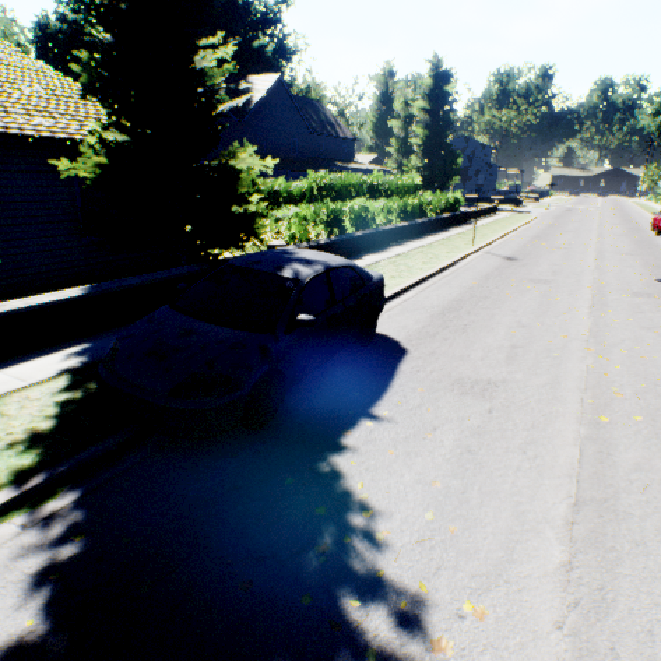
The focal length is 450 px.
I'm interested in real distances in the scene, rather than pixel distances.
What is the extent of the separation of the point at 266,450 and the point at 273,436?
27cm

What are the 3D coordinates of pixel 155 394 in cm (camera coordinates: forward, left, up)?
(482, 177, -64)

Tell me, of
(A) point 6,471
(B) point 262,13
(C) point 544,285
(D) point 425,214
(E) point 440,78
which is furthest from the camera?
(B) point 262,13

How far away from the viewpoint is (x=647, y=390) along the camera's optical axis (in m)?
6.30

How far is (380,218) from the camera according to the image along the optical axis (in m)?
20.9

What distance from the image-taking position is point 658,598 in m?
3.24

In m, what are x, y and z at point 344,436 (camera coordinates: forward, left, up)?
(5.26, -0.19, -1.21)

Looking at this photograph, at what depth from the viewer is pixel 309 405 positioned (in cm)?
595

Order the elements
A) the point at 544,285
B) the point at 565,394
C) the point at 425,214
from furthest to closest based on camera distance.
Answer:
the point at 425,214, the point at 544,285, the point at 565,394

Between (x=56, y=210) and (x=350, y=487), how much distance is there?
34.8 ft

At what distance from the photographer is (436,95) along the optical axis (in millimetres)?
46731

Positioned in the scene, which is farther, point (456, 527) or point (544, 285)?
point (544, 285)

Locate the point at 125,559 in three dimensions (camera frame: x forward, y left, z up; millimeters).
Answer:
(3731, 1560, -1749)

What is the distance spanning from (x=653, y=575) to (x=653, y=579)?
5 cm

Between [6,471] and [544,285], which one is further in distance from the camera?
[544,285]

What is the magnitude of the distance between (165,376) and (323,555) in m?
2.39

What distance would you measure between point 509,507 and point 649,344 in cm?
602

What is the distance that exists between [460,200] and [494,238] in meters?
8.23

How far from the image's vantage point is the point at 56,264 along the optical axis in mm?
11563

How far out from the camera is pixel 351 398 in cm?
611

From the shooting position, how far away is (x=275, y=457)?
194 inches

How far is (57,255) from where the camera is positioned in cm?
1153

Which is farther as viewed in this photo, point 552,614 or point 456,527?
point 456,527
